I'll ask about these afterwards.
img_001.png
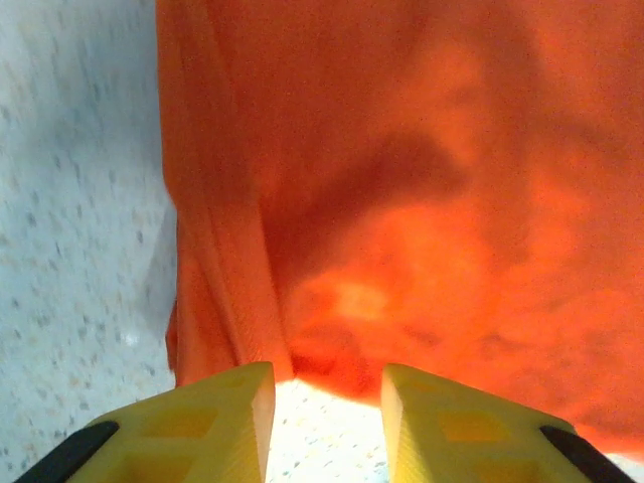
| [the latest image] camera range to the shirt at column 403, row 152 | 7 in |
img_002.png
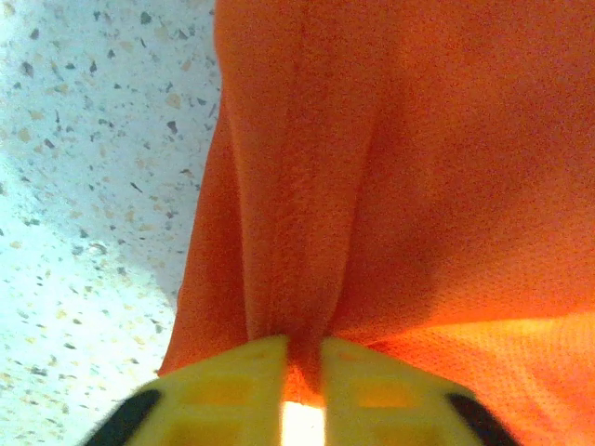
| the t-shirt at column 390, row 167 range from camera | 4 in |
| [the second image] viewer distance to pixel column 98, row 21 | 4 in |
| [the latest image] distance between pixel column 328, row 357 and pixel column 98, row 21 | 4 in |
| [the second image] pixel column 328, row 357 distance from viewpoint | 3 in |
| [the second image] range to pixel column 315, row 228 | 4 in |
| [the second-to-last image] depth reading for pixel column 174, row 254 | 7 in |
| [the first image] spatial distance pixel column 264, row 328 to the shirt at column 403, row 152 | 4 in |
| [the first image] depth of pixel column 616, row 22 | 7 in |
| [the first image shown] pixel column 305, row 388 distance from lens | 8 in |
